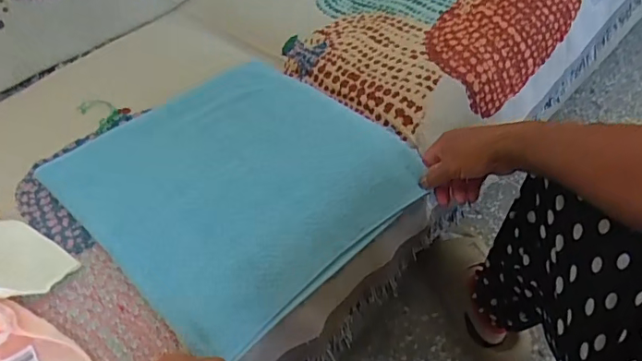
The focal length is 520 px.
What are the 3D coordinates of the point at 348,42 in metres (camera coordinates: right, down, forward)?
(0.040, -0.199, 0.743)

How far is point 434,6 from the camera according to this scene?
2.505 feet

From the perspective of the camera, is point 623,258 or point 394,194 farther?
point 394,194

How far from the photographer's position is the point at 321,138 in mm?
647

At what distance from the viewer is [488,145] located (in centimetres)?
54.1

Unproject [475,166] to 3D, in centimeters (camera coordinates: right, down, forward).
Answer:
(16.6, -1.5, 55.4)

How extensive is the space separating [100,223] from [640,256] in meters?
0.53

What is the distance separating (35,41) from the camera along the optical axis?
800 mm

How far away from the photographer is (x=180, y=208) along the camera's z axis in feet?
1.83

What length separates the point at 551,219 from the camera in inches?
21.62

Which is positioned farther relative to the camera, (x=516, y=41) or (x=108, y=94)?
(x=108, y=94)

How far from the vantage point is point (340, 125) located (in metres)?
0.67

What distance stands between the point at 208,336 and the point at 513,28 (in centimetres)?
58.3

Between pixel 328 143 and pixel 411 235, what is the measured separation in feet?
0.55

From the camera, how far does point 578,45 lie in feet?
2.77

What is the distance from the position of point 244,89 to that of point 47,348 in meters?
0.38

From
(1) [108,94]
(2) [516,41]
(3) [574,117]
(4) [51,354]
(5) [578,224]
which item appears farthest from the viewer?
(3) [574,117]

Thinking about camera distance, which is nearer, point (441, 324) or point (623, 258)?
point (623, 258)

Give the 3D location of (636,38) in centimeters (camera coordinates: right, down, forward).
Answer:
(78.3, -35.2, 127.3)

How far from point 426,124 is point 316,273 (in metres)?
0.25

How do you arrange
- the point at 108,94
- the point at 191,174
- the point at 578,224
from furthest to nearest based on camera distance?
1. the point at 108,94
2. the point at 191,174
3. the point at 578,224

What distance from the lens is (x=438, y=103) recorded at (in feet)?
2.21

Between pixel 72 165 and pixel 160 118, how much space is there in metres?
0.12
